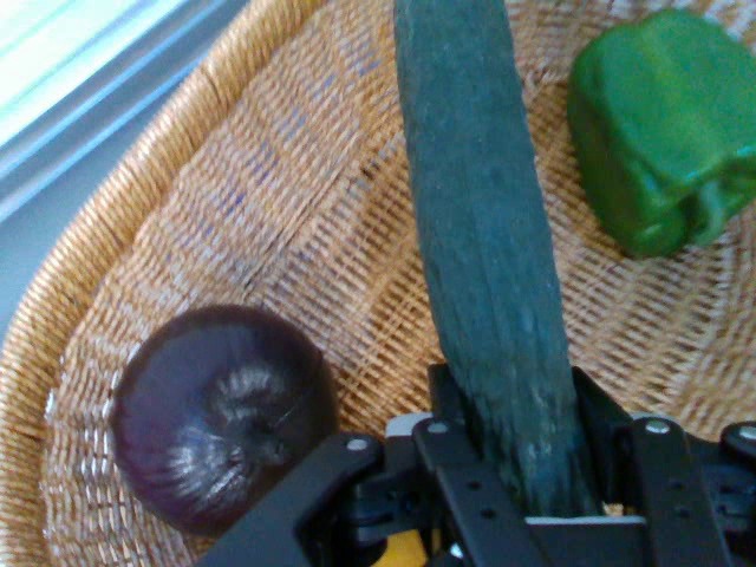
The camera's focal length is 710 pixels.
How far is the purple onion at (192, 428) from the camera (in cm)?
23.4
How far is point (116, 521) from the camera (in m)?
0.275
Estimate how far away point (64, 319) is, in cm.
26.5
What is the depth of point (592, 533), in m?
0.108
